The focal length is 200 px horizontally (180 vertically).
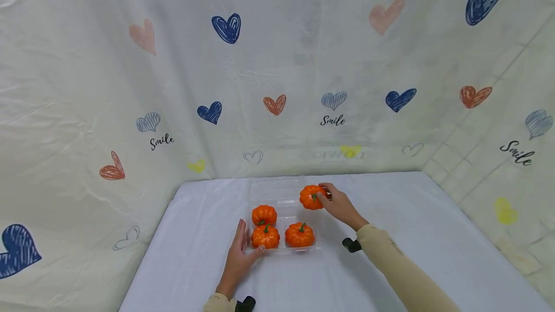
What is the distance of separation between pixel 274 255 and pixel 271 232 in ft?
0.236

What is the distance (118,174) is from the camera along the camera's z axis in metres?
0.486

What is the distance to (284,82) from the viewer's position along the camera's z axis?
0.632m

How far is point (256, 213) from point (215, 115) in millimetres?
377

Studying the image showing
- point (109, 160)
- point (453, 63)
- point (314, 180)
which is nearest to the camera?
point (109, 160)

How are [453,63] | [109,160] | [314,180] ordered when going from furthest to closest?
[314,180], [453,63], [109,160]

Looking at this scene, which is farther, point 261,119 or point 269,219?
point 261,119

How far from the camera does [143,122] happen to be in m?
0.599

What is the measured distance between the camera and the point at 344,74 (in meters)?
0.610

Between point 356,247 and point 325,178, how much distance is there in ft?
1.186

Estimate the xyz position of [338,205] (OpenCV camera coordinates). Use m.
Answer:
(0.176, 0.142, 0.530)

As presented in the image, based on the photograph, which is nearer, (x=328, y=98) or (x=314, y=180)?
(x=328, y=98)

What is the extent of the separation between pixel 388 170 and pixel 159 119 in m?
0.902

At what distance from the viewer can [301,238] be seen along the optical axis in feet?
1.879

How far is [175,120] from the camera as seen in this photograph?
2.149ft

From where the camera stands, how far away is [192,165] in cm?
79.4

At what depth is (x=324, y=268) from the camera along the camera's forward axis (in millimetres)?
557

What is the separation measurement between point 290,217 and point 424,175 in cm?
58.1

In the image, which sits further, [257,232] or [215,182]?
[215,182]

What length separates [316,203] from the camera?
1.887 ft

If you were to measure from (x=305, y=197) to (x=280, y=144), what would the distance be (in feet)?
0.918

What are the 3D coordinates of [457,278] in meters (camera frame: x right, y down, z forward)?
(0.489, 0.357, 0.534)

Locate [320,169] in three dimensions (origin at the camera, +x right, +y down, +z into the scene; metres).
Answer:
(0.216, 0.063, 0.886)
